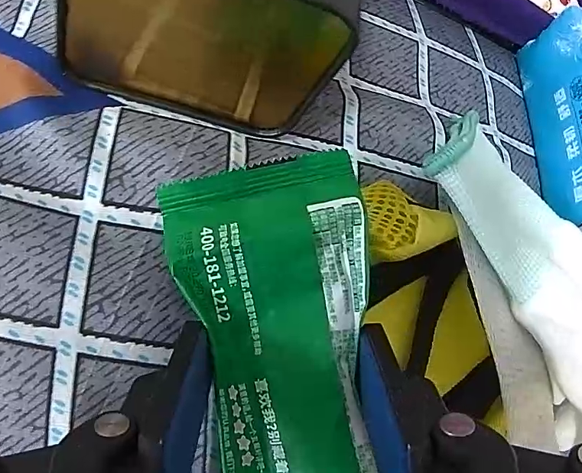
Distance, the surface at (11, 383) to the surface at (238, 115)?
10.7 cm
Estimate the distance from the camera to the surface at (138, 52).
12.4 cm
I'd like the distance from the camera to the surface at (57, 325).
11.1 cm
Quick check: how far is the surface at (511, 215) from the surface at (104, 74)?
14.0 cm
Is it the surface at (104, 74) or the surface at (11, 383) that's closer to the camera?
the surface at (11, 383)
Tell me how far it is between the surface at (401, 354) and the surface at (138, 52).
12.1 cm
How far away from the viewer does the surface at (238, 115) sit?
15.0 cm
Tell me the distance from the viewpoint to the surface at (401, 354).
14.1 cm
